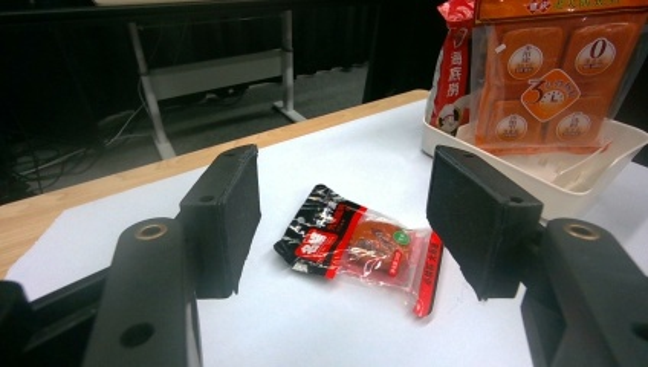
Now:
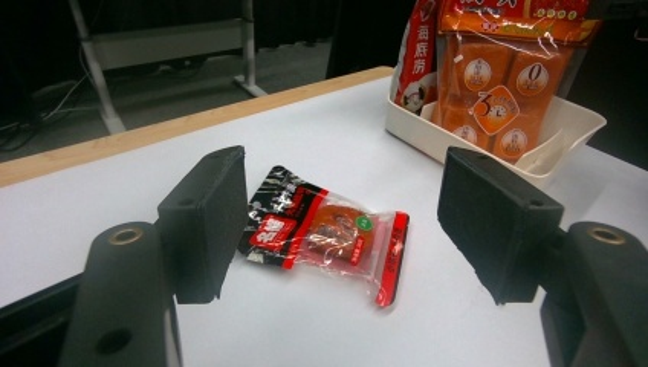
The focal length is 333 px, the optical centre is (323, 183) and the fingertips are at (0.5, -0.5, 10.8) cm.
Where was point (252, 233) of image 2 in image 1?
[297, 245]
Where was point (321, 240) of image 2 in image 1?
[361, 253]
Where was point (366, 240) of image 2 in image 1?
[403, 254]
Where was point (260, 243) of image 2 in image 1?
[305, 255]
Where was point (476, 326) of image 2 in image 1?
[513, 340]
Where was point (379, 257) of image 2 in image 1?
[417, 270]
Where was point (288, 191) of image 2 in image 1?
[329, 208]
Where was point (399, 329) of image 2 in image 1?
[436, 338]
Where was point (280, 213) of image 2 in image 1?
[322, 227]
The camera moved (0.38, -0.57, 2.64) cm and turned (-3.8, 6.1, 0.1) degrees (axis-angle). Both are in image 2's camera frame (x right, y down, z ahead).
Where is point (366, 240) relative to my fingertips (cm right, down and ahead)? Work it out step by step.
Match in image 1: (403, 254)
Lens distortion: small
With the camera's turn undone = (403, 254) rotated by (3.8, -6.1, -0.1) degrees = (366, 230)
Shift in y = 230 - 240 = -10 px
Pixels from centre = 230 - 183 = 47 px
Depth = (focal length · move down - pixels from centre · move ahead) / shift = (333 · (-0.57) - 47 · 2.64) / (-10) = (-189.81 - 124.08) / (-10) = -313.89 / (-10) = 31.4 cm
Right of the camera = (x - centre x) · depth / focal length = (366 - 323) · 31.4 / 333 = 4.1 cm
Down from the camera = (y - centre y) · depth / focal length = (240 - 183) · 31.4 / 333 = 5.4 cm
Offset = (right, down, depth) - fingertips = (4.1, 5.4, 31.4) - (0.5, -0.5, 10.8) = (3.6, 5.9, 20.6) cm
Between the fingers? no
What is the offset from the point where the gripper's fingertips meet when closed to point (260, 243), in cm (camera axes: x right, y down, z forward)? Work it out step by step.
Match in image 1: (305, 255)
Lens distortion: small, but there's too little parallax to triangulate reliably
Depth ≈ 29.6 cm
Right of the camera = (x - centre x) · depth / focal length = (260 - 323) · 29.6 / 333 = -5.6 cm
Down from the camera = (y - centre y) · depth / focal length = (243 - 183) · 29.6 / 333 = 5.3 cm
Offset = (right, down, depth) - fingertips = (-5.6, 5.3, 29.6) - (0.5, -0.5, 10.8) = (-6.1, 5.8, 18.8) cm
Between the fingers? no
